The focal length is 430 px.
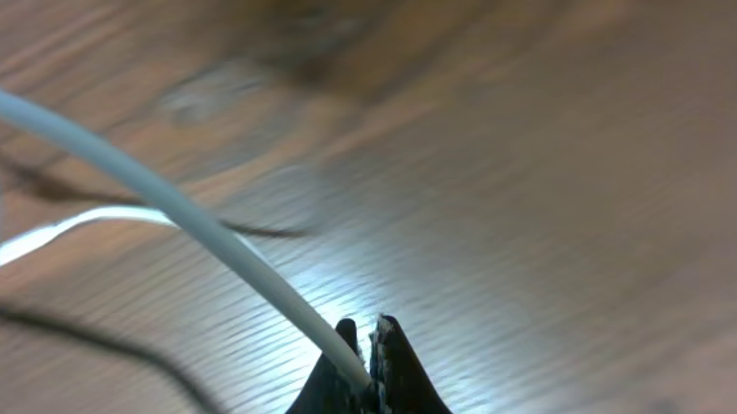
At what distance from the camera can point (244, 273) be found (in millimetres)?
184

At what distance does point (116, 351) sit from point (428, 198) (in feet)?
0.514

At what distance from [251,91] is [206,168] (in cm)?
3.7

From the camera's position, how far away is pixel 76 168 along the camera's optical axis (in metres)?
0.170

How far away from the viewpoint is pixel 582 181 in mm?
184

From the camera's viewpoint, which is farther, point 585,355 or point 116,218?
point 585,355

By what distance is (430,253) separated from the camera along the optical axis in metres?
0.188

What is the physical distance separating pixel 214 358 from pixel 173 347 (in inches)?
0.74

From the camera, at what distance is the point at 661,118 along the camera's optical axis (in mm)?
180

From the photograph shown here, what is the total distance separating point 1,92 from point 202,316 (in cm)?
11.9

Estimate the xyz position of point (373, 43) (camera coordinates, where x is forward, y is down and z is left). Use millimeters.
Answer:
(167, -64, -2)

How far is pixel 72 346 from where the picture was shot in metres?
0.187

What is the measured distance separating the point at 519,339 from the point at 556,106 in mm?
107

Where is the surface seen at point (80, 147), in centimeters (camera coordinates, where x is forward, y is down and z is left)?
(16.8, -2.4, 11.6)

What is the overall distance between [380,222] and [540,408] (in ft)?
0.411

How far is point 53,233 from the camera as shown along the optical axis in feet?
0.575

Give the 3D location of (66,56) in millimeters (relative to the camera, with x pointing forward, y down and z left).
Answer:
(161, -58, 117)

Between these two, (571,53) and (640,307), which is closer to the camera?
(571,53)

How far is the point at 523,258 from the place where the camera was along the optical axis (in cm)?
19.1

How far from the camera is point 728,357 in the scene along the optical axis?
0.209 metres

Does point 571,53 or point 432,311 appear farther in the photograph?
point 432,311
